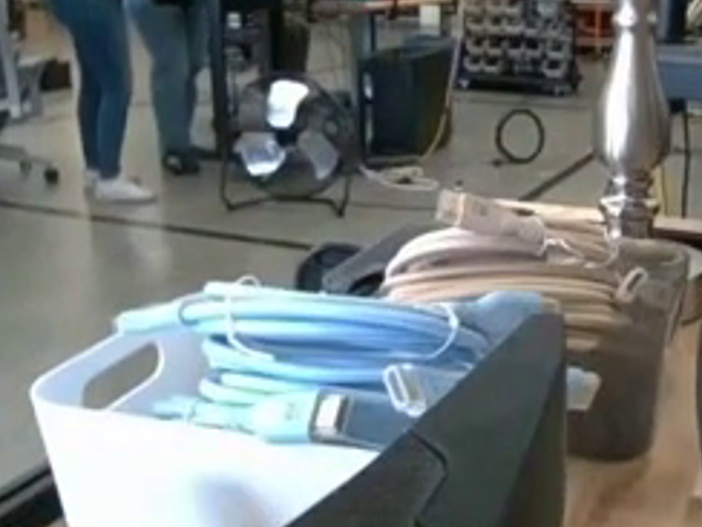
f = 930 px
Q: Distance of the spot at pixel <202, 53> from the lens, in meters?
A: 4.17 m
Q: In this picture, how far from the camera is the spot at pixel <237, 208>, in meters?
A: 3.71 m
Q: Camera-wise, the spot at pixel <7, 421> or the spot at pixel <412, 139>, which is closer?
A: the spot at pixel <7, 421>
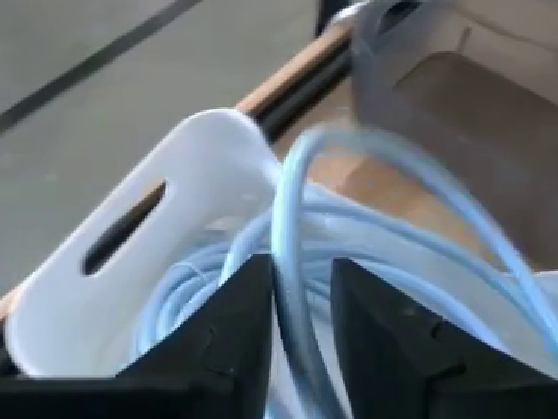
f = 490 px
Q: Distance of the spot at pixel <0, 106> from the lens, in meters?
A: 1.50 m
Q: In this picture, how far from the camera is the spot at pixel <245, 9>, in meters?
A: 1.78 m
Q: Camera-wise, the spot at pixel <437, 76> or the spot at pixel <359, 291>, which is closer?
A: the spot at pixel <359, 291>
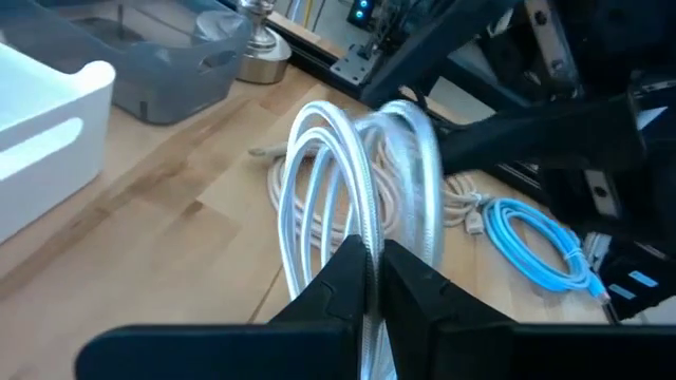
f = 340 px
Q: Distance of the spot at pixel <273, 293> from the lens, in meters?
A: 0.25 m
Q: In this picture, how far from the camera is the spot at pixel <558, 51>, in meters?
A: 0.13 m
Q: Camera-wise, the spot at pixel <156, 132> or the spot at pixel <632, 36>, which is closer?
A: the spot at pixel <632, 36>
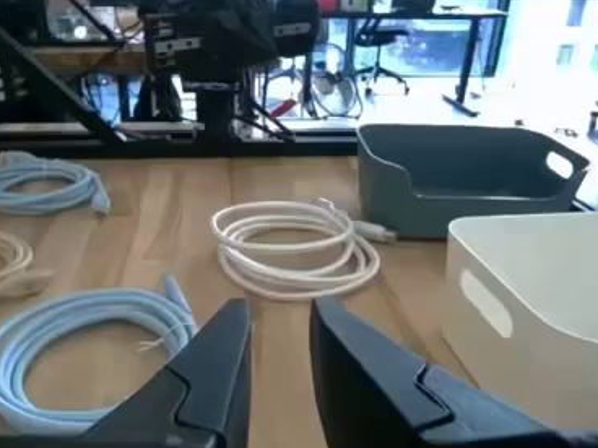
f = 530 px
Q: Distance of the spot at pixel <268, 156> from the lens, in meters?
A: 0.74 m
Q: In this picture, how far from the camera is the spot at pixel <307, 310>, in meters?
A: 0.41 m
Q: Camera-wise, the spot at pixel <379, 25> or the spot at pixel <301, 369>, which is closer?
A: the spot at pixel <301, 369>
